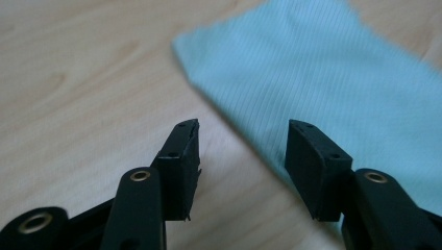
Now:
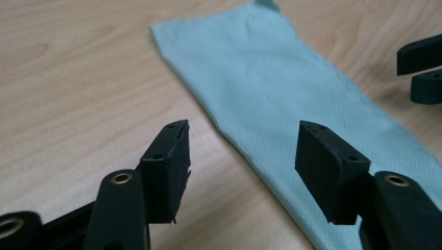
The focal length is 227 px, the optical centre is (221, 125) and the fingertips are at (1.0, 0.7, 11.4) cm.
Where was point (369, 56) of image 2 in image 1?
out of view
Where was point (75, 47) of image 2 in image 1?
[93, 74]
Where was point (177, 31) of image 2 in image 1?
[205, 42]
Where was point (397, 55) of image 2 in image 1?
out of view
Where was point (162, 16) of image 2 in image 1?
[193, 22]
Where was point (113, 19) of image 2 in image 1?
[135, 33]
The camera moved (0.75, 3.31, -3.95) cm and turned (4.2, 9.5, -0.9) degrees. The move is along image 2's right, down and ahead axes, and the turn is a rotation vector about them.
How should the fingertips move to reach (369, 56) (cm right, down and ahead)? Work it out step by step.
In image 1: out of view, so can't triangulate
Depth ≈ 21.9 cm
Right of the camera ≈ 14.5 cm
Down from the camera ≈ -6.7 cm
Offset = (right, down, depth) - fingertips = (14.5, -6.7, 21.9) - (1.0, 0.7, 11.4) = (13.5, -7.4, 10.5) cm
If I closed now, would that point be between the fingertips? no
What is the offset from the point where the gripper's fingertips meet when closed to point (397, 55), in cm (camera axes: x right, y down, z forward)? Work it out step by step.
In image 1: out of view, so can't triangulate
Depth ≈ 17.3 cm
Right of the camera ≈ 13.6 cm
Down from the camera ≈ -5.4 cm
Offset = (right, down, depth) - fingertips = (13.6, -5.4, 17.3) - (1.0, 0.7, 11.4) = (12.6, -6.1, 5.9) cm
If I closed now, would that point be between the fingertips? no
